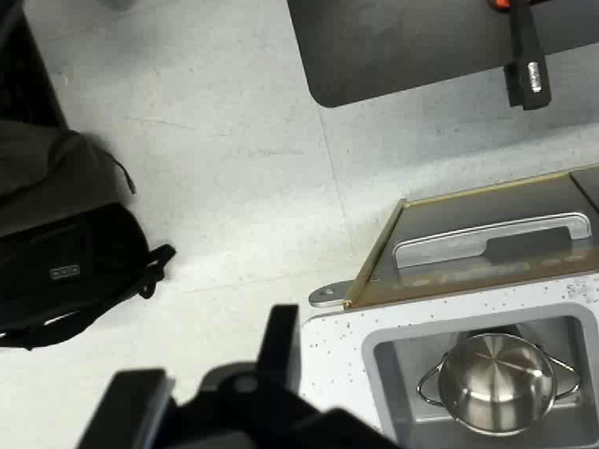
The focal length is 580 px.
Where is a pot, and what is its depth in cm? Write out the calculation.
Location: (497, 384)
Opposite edges: (447, 350), (544, 414)
Span in the image = √((544 − 447)² + (414 − 350)²) = 116 px
Physical span ≈ 13.2 cm
Distance from the camera = focal length × physical span ÷ span in the image = 580 × 13.2 ÷ 116 = 66.0 cm
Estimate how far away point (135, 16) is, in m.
1.25
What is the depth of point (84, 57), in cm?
130.1
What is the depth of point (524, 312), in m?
0.62
